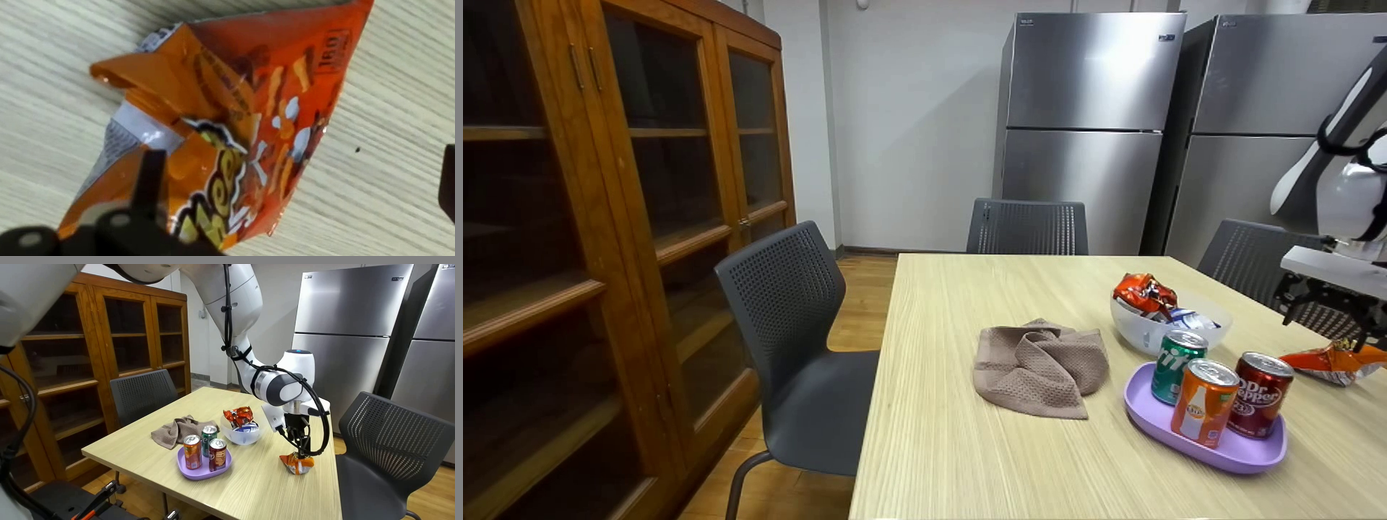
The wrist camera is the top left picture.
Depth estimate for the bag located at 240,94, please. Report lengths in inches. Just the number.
6.1

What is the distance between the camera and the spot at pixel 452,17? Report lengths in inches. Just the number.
8.3

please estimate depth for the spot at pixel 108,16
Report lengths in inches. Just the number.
7.6

